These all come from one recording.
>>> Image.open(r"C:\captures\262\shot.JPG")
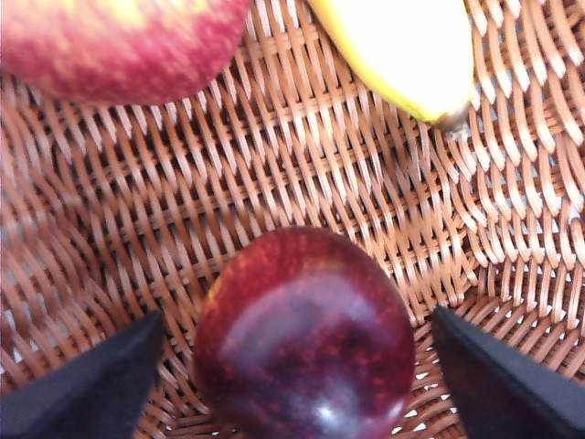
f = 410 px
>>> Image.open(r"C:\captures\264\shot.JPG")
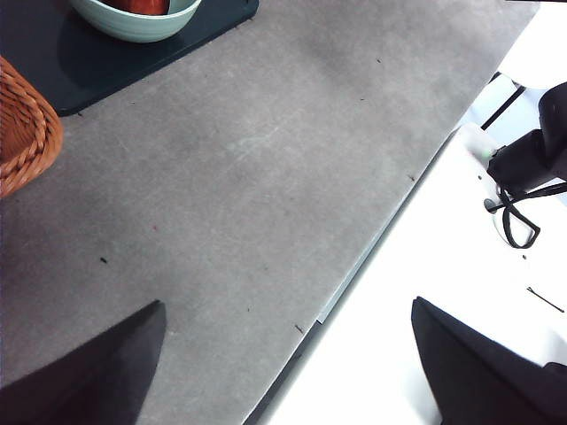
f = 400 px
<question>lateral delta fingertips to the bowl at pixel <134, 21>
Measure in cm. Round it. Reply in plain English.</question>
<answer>Measured sideways from the fingers, the position of the bowl at pixel <134, 21> is 12 cm left.</answer>
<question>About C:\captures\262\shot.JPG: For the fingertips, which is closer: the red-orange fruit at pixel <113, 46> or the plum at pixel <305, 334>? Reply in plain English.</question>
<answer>Comparing the red-orange fruit at pixel <113, 46> with the plum at pixel <305, 334>, the fingertips are nearer to the plum.</answer>
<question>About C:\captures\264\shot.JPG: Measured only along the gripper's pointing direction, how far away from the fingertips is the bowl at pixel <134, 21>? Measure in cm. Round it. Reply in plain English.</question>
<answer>Along where the gripper points, the separation between its tips and the bowl at pixel <134, 21> is 24 cm.</answer>
